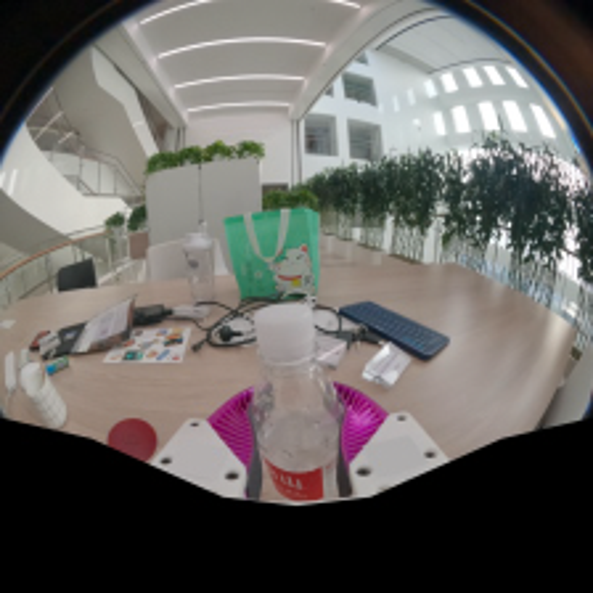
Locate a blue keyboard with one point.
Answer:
[401, 329]

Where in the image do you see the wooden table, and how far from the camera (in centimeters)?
(464, 319), 52.6 centimeters

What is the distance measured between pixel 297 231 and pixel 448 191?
2.276 meters

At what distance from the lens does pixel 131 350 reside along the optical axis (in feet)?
1.313

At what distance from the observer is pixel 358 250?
3.161m

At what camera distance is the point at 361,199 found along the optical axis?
3278 millimetres

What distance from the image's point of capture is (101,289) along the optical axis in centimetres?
78.1

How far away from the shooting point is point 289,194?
2661 millimetres

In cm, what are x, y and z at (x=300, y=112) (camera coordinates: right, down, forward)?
(7.5, -548.7, 530.7)

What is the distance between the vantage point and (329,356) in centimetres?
39.4

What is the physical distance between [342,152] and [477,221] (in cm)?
536.2

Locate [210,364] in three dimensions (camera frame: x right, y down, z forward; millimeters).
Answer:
(-160, 126, 390)

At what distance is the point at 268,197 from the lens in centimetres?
264.0

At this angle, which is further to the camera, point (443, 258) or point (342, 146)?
point (342, 146)

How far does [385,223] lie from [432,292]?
2.755 meters

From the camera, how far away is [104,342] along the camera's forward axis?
0.385m

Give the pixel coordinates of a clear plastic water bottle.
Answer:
(295,411)

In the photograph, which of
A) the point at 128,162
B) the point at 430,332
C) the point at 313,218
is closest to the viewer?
the point at 430,332

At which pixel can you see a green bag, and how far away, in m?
(271, 255), 0.608 m

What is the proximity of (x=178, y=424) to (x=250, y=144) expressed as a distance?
2994mm

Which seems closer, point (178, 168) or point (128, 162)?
point (178, 168)
